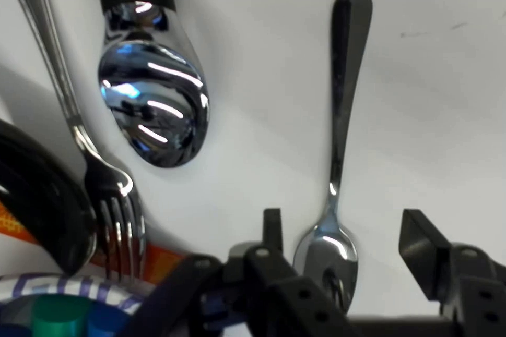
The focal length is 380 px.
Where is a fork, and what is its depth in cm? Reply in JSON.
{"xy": [108, 181], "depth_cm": 20.5}
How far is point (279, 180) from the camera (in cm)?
21.0
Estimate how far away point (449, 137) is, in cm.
20.3
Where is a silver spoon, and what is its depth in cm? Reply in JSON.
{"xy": [153, 85], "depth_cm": 16.2}
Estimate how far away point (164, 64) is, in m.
0.159
